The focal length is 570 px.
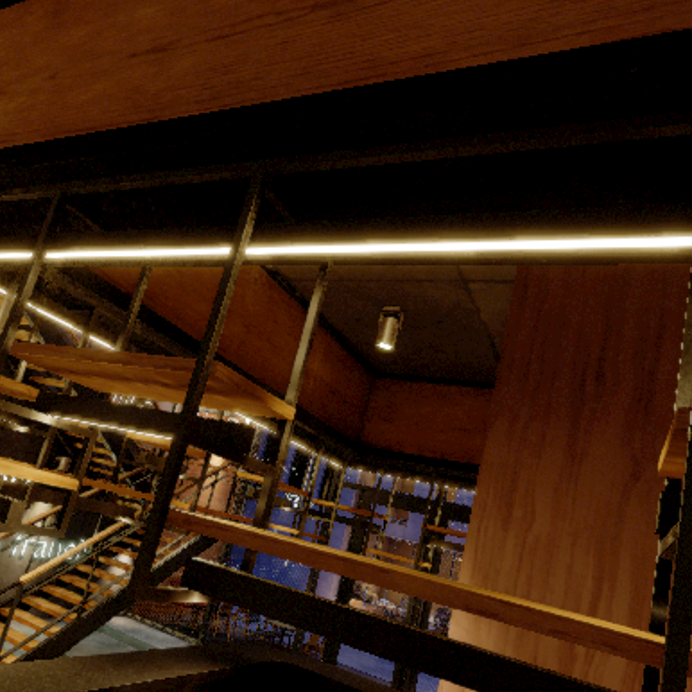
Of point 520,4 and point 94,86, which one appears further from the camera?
point 94,86

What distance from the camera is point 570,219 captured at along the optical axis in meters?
1.49

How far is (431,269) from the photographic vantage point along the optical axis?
4.22 meters

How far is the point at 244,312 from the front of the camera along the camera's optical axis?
4.52 meters

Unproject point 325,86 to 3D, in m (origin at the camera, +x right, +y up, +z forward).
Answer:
(-0.06, 0.68, 1.62)

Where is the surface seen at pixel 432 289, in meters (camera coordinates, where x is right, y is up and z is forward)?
(0.65, 0.40, 4.50)

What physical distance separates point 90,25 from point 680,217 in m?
2.18

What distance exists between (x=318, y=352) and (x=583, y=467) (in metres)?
3.15

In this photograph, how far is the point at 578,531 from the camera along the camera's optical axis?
2786mm

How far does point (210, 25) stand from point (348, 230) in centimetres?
85

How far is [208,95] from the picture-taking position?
1817mm

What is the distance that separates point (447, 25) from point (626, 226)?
2.16 feet

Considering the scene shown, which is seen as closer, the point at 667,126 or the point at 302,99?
the point at 667,126

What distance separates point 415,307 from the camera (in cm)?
488

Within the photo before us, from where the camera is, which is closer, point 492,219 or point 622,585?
point 492,219

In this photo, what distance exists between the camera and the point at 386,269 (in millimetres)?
4370

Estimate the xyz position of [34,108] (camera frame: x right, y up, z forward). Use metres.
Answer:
(-1.21, 0.90, 2.24)

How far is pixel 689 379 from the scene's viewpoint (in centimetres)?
147

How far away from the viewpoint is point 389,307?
16.3 ft

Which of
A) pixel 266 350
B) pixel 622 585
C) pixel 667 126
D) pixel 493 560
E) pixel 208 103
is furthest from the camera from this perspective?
pixel 266 350

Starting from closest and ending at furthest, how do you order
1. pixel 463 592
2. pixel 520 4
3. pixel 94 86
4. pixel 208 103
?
pixel 463 592, pixel 520 4, pixel 208 103, pixel 94 86

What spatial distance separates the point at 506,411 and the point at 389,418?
351 centimetres

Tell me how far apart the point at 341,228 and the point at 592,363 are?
1904 millimetres
